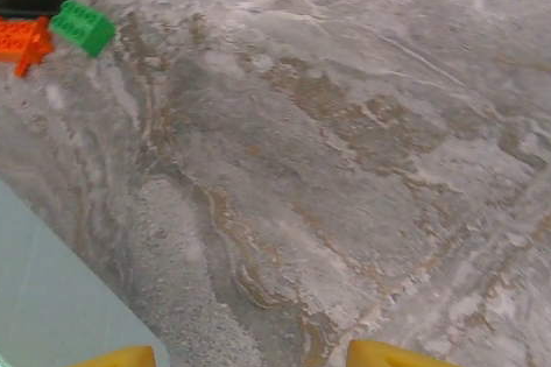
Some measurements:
Q1. Suppose a check flags an error unless the green brick located at x=84, y=26 sits right of the gripper from the camera's view. Would the check pass?
A) yes B) no
A1. B) no

Q2. Suppose the photo fades out column by column, beginning on the right. Is the green brick located at x=84, y=26 gone before the middle of the picture?
A) yes B) no
A2. B) no

